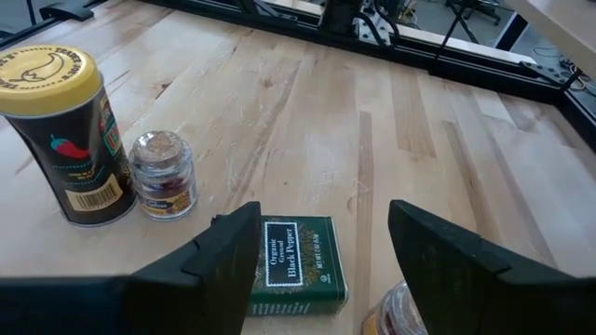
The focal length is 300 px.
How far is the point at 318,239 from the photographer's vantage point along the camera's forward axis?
19.4 centimetres

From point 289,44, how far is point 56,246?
1.261 ft

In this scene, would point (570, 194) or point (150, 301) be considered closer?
point (150, 301)

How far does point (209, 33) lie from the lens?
0.443 metres

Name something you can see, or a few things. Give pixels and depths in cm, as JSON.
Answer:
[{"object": "tin", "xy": [298, 262], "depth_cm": 18.0}]

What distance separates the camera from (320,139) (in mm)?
315

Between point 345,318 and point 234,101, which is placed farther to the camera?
point 234,101

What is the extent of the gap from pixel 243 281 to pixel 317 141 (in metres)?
0.237

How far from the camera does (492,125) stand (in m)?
0.394

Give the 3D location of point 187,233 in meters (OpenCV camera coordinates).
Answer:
(-0.079, 0.049, 0.216)

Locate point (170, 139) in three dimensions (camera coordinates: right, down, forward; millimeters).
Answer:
(-83, -17, 198)

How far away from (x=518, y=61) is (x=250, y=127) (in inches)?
19.19

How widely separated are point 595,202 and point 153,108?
47.3 centimetres

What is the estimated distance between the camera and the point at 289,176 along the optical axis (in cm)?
27.2

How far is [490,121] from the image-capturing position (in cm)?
39.9

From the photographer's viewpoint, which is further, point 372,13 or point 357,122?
point 372,13

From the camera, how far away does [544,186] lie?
1.058ft

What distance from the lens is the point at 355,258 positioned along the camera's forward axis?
0.225 m
